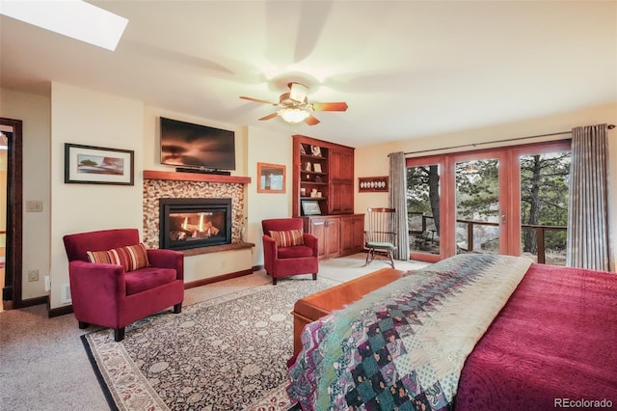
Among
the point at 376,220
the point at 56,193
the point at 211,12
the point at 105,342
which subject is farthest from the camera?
the point at 376,220

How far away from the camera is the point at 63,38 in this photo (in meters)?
2.08

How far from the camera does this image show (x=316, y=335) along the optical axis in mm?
1164

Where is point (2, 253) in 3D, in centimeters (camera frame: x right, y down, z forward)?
(-647, 101, 558)

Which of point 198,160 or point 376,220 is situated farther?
point 376,220

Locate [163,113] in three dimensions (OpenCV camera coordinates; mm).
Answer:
(-2072, -1315, 3773)

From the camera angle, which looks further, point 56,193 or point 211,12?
point 56,193

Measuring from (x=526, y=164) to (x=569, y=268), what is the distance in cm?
279

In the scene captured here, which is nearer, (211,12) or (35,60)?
(211,12)

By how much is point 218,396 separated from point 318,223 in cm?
374

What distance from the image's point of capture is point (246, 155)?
15.1ft

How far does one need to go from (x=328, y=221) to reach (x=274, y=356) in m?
3.51

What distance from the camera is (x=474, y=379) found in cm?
80

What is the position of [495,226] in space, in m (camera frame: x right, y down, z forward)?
(3.16, 0.35, 4.47)

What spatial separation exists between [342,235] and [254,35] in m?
4.34

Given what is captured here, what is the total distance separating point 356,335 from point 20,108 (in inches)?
173

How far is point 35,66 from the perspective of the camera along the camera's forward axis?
8.15 feet

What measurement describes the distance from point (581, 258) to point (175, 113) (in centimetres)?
598

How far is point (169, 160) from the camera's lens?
3783 millimetres

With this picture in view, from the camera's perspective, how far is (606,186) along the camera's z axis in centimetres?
341

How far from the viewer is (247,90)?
119 inches

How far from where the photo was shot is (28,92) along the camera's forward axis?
309 cm

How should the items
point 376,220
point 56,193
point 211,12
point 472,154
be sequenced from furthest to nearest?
point 376,220, point 472,154, point 56,193, point 211,12
